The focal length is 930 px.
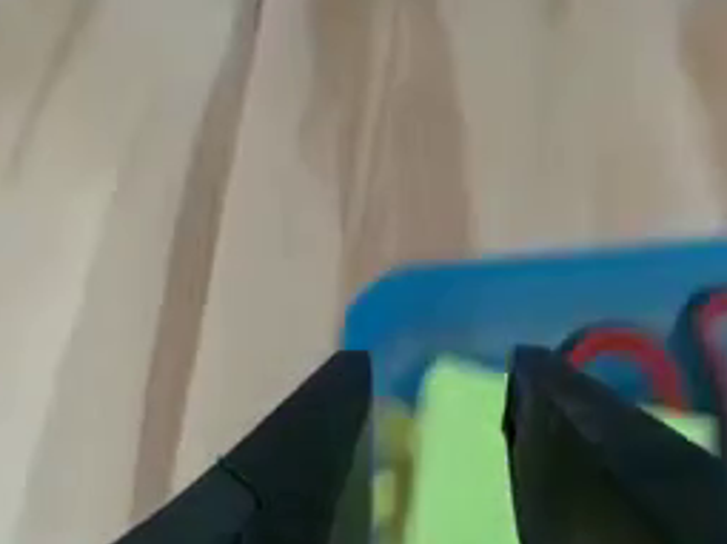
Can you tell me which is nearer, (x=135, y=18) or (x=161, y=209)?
(x=161, y=209)

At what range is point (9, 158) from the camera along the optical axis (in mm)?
354

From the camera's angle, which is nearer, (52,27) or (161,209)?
(161,209)

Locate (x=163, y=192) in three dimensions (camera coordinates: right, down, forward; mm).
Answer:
(-74, -30, 342)

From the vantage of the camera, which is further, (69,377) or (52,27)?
(52,27)

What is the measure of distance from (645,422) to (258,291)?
0.784 feet

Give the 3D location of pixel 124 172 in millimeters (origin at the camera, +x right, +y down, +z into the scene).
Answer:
(-91, -38, 348)

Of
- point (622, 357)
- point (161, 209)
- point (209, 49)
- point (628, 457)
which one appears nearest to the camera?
point (628, 457)

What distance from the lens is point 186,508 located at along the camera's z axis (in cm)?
6.8

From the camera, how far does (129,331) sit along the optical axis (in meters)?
0.31

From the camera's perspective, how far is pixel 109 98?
1.224 ft

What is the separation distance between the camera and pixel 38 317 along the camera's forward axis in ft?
1.02

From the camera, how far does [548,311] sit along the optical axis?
28.8cm

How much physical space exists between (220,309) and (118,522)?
7.7 cm

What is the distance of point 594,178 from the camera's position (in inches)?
13.37

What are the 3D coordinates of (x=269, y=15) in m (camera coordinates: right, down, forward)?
(-0.041, -0.112, 0.400)

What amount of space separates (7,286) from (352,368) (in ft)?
0.82

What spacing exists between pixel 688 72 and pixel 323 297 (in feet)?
0.59

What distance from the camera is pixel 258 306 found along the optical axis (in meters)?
0.31

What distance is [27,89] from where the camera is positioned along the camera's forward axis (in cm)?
37.7

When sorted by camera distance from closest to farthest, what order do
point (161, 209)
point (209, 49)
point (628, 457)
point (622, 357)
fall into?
point (628, 457) → point (622, 357) → point (161, 209) → point (209, 49)

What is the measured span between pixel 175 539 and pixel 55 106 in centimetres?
33.7

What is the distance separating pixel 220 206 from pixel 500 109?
4.54 inches
